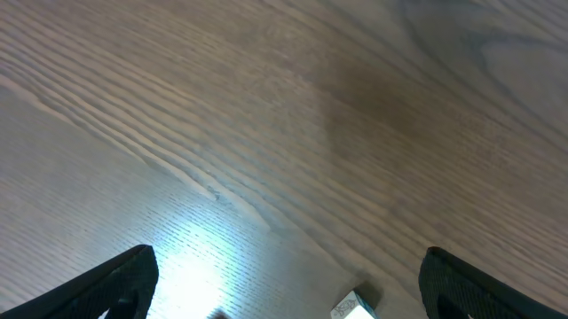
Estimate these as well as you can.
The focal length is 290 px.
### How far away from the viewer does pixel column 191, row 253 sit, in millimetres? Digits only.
278

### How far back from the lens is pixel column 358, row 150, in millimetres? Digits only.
277

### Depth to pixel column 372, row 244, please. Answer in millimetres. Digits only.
274

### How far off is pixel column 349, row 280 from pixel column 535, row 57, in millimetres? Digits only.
280

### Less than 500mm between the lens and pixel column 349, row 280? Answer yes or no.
Yes

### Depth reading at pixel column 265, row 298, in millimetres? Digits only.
275

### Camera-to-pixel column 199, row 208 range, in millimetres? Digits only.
278

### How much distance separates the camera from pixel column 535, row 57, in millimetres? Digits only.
275

